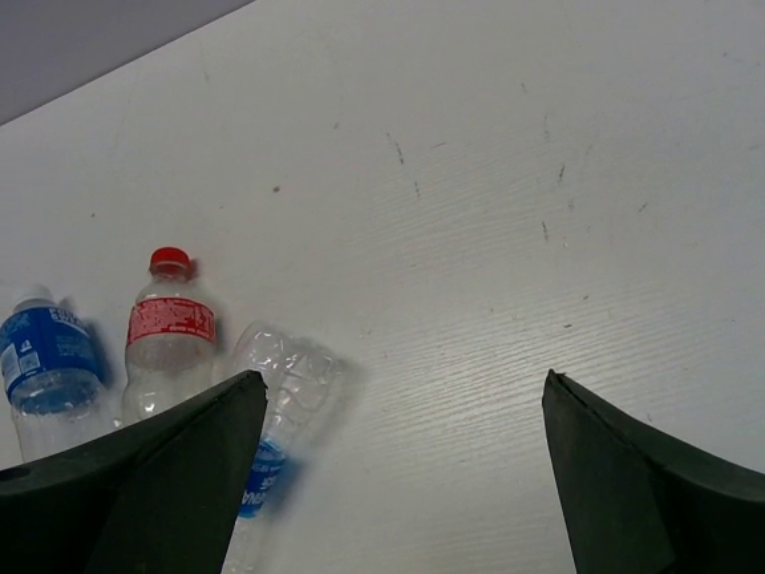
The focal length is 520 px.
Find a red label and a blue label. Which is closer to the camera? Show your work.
Red label: at (173, 312), depth ~ 38.2 cm
Blue label: at (270, 459), depth ~ 34.3 cm
Compare the depths: 34.3 < 38.2
Closer to the camera: blue label
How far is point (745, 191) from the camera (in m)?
0.32
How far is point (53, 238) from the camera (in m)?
0.51
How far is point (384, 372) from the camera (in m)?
0.37
